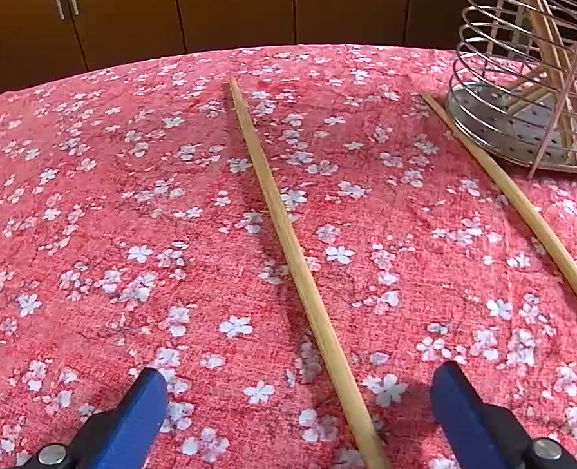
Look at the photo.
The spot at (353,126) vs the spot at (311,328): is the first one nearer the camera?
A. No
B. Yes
A.
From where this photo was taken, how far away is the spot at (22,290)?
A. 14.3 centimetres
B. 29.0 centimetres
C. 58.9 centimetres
A.
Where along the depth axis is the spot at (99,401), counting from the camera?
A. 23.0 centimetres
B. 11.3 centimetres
B.
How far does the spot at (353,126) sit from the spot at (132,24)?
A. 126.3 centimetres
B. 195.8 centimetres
A.
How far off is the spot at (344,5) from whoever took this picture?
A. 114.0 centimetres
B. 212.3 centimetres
A.
